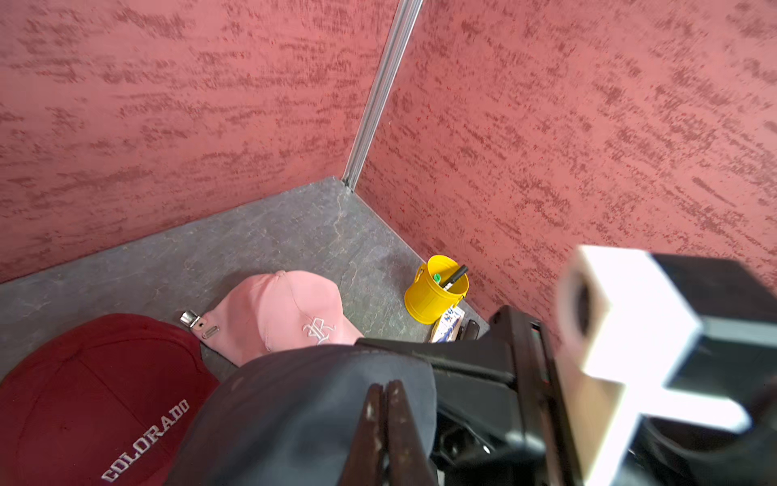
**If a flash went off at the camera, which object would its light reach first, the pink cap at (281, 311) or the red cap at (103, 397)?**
the red cap

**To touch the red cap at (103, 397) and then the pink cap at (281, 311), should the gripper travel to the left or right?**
right

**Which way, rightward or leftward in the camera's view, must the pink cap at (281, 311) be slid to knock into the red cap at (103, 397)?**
leftward

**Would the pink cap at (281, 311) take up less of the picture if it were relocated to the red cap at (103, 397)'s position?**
no

